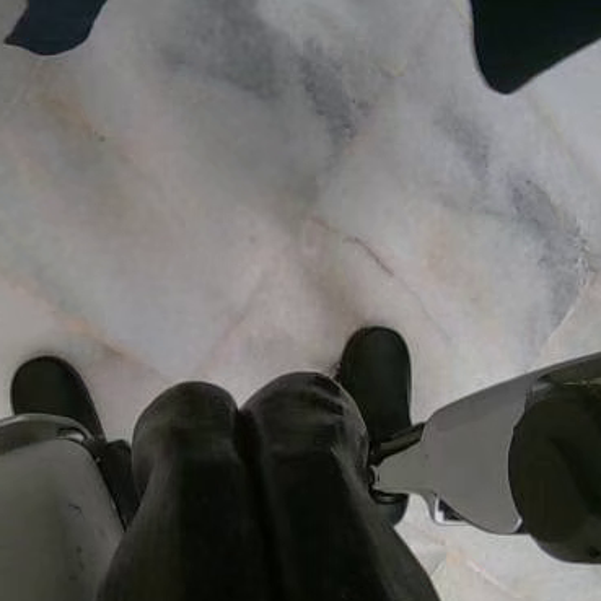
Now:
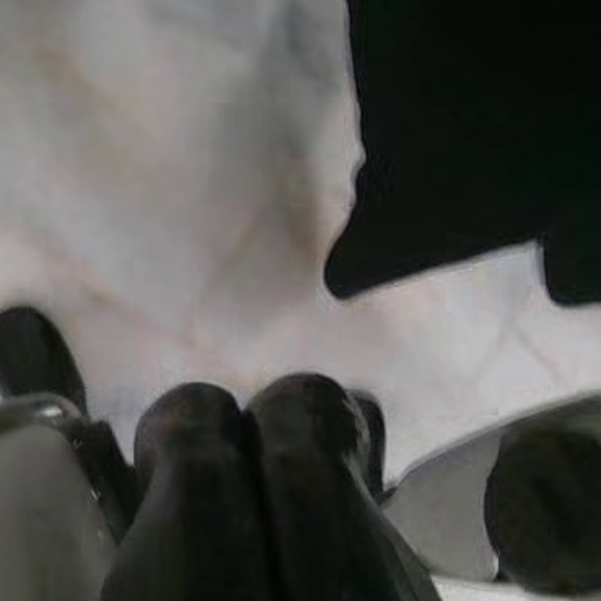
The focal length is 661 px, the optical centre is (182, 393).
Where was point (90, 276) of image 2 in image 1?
[101, 328]
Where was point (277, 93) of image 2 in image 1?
[291, 137]
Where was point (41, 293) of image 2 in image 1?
[54, 347]
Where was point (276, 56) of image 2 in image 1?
[290, 98]
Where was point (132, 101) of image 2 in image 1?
[143, 150]
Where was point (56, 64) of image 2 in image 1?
[64, 114]
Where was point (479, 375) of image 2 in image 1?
hidden
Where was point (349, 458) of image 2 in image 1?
on the gripper
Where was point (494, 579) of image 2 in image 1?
moved
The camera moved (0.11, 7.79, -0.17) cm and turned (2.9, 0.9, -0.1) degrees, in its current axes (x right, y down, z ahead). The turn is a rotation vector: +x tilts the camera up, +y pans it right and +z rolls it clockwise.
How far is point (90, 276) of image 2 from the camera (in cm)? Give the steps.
Same point in image 1: (101, 328)
Lens distortion: small
Without the rotation = (101, 328) rotated by (-2.9, -0.9, 0.1) degrees = (91, 361)
Shift in y = 361 − 276 = 85 px
Pixels from centre = 361 − 393 = -32 px
Depth = (focal length × move down − pixels from centre × move ahead) ÷ shift = (661 × 7.79 − (-32) × (-0.17)) ÷ 85 = (5149.19 − 5.44) ÷ 85 = 5143.75 ÷ 85 = 60.5 cm
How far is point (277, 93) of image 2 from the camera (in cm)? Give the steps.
Same point in image 1: (291, 137)
Lens distortion: small
Without the rotation = (291, 137) rotated by (-2.9, -0.9, 0.1) degrees = (279, 176)
Shift in y = 176 − 93 = 83 px
Pixels from centre = 176 − 393 = -217 px
Depth = (focal length × move down − pixels from centre × move ahead) ÷ shift = (661 × 7.79 − (-217) × (-0.17)) ÷ 83 = (5149.19 − 36.89) ÷ 83 = 5112.3 ÷ 83 = 61.6 cm
